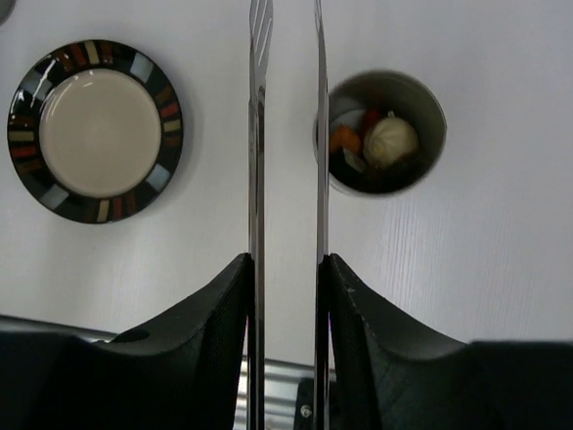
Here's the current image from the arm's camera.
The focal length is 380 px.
fingertips to the plate at pixel (95, 122), forward component along the gripper's axis only, in meters? Digits only.
0.303
Is the plate at pixel (95, 122) leftward or rightward of the gripper?
left
